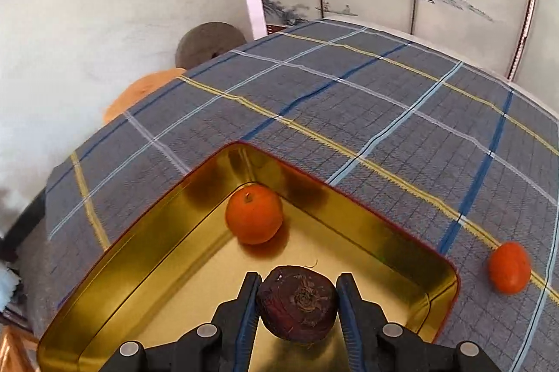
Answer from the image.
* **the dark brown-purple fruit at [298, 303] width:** 3.4 cm
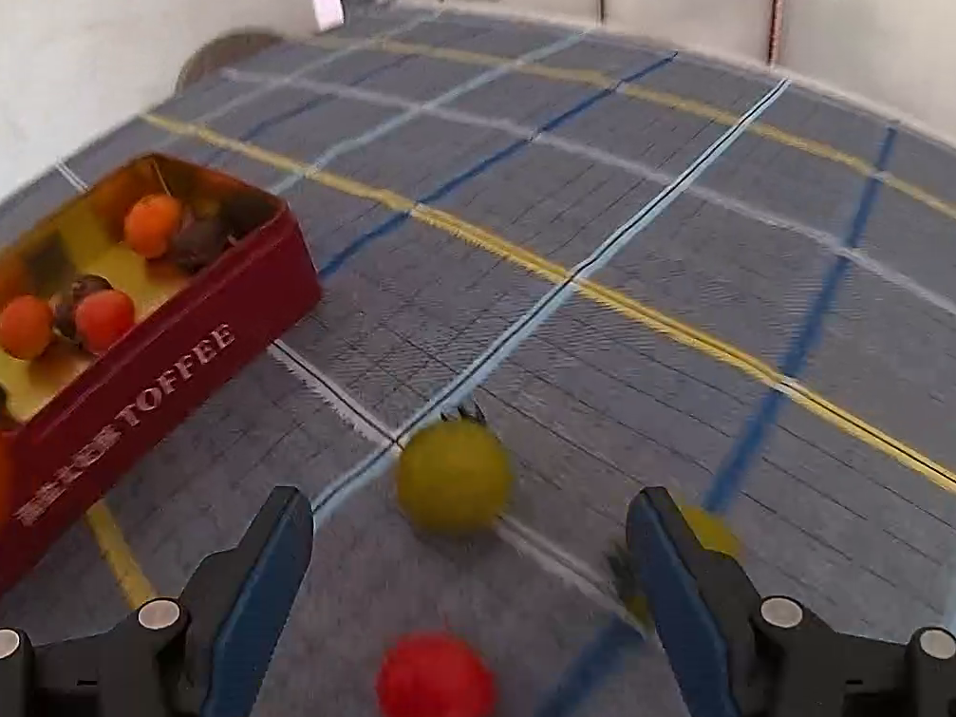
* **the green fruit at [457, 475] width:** 3.7 cm
